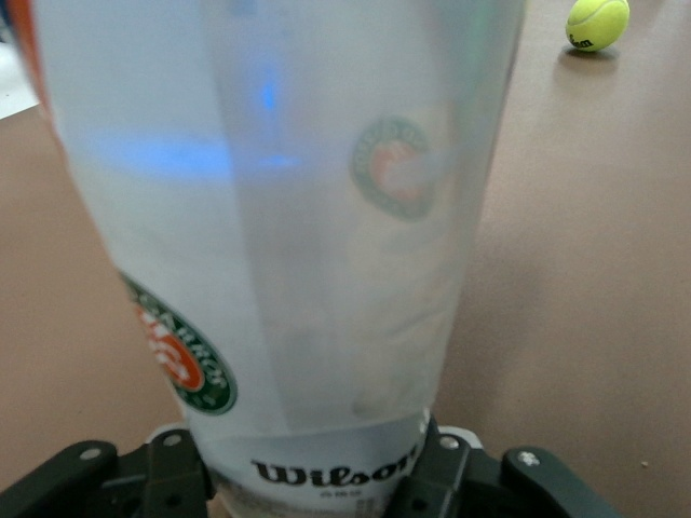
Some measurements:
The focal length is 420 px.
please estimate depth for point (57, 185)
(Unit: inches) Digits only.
12.0
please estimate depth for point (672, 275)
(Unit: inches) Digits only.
9.3
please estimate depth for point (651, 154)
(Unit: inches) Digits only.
12.9
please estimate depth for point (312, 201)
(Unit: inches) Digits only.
2.4
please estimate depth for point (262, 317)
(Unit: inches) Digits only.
2.8
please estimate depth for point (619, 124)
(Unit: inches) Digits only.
14.3
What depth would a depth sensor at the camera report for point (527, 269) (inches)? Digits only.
9.5
